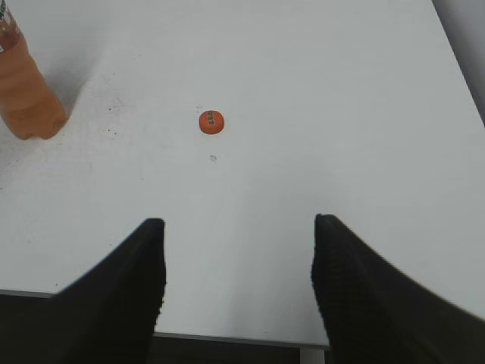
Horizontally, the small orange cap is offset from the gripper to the left.
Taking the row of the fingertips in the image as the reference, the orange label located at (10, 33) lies above it.
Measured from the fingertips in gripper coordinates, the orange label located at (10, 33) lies 208 mm to the left, 43 mm up and 274 mm forward.
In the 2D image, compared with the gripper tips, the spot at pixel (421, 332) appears lower.
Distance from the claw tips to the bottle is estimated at 373 mm.
